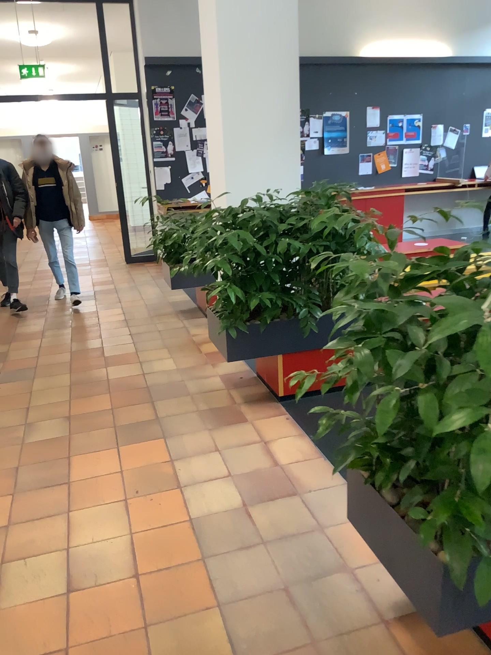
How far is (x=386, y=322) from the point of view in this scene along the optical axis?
131 centimetres

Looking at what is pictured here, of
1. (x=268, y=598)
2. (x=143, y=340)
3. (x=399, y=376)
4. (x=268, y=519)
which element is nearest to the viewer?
(x=399, y=376)

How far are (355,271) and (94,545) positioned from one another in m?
1.58

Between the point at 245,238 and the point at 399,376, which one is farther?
the point at 245,238

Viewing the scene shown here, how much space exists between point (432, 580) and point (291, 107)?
3.38 metres

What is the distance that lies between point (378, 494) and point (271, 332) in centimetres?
180

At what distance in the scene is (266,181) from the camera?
158 inches

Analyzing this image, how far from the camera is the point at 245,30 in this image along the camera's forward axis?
3.69m

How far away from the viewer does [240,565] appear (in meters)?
2.05

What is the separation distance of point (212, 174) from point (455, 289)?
2.90 metres

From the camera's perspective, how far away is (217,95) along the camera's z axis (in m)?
3.77

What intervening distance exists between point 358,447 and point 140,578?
1.01 m

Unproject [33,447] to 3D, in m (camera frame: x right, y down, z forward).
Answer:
(-1.15, 0.70, 2.97)

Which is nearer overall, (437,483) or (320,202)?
(437,483)

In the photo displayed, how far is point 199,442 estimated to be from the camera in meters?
2.95

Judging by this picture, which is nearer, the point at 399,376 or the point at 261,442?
the point at 399,376

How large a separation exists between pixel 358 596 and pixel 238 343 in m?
1.71

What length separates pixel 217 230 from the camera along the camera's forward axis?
3.18 metres

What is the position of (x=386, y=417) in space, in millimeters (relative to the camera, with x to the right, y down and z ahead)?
(290, 198, 1113)

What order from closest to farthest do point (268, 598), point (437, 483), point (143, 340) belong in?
point (437, 483) → point (268, 598) → point (143, 340)

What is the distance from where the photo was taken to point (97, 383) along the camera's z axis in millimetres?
3783

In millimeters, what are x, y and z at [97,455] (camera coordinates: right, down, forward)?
(-775, 711, 2861)

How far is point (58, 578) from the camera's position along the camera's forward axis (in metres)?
2.03
